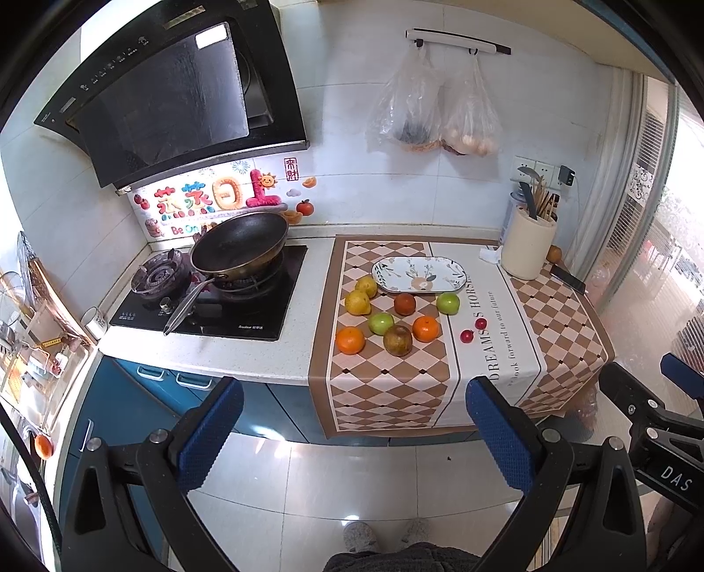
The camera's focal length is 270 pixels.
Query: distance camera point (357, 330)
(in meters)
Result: 0.603
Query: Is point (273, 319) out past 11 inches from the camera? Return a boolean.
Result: true
